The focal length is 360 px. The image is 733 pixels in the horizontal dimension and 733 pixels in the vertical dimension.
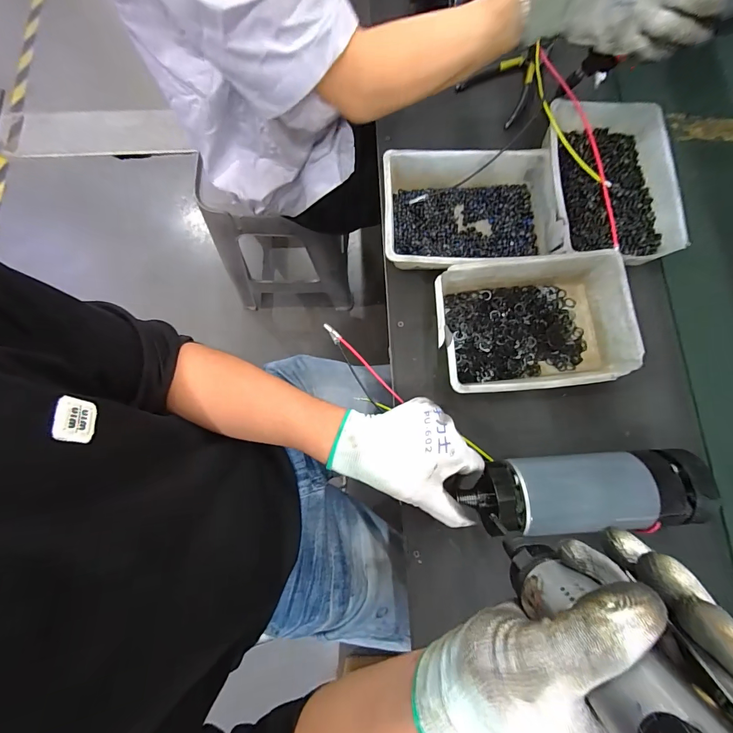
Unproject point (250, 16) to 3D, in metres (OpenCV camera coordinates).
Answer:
(-0.105, -0.316, 0.322)

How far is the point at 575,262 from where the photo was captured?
1.310 feet

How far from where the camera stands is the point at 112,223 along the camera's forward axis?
5.060 feet

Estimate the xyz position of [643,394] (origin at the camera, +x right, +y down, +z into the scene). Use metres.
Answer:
(0.328, 0.033, 0.423)

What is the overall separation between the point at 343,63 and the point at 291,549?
0.538m

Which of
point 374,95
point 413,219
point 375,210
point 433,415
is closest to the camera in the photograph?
point 433,415

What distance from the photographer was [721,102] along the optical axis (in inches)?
25.22

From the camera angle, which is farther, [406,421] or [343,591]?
[343,591]

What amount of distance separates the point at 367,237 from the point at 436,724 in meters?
1.144

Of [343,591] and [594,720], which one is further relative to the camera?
[343,591]

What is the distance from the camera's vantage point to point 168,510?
11.09 inches

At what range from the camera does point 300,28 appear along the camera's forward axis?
33.7 centimetres

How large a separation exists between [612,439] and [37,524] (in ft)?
1.644

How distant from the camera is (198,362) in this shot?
0.370 metres

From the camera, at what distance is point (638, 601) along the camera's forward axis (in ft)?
0.449

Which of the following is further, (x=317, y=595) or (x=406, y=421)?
(x=317, y=595)

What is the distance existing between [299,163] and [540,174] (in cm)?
37.0

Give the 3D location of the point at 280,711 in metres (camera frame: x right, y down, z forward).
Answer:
(-0.073, 0.290, 0.300)

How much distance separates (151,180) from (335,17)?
144.7cm

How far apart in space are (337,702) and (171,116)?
1821mm

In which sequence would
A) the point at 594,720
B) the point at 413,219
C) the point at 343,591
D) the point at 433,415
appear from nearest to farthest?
the point at 594,720 → the point at 433,415 → the point at 413,219 → the point at 343,591

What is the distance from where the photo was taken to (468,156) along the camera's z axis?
17.00 inches

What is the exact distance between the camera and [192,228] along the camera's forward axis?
1367 millimetres
